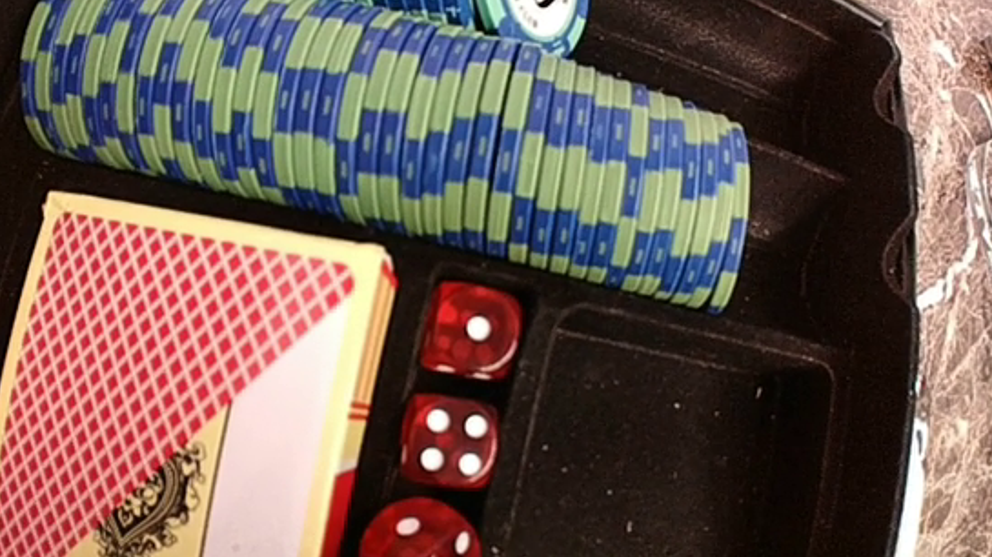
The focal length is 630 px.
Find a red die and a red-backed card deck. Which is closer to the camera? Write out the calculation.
Red die: pixel (474, 319), depth ~ 11.3 cm
Red-backed card deck: pixel (192, 368), depth ~ 9.0 cm
Compare the depths: 9.0 < 11.3
Closer: red-backed card deck
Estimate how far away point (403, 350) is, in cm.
11.2
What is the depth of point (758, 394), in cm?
13.6
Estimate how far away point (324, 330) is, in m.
0.092
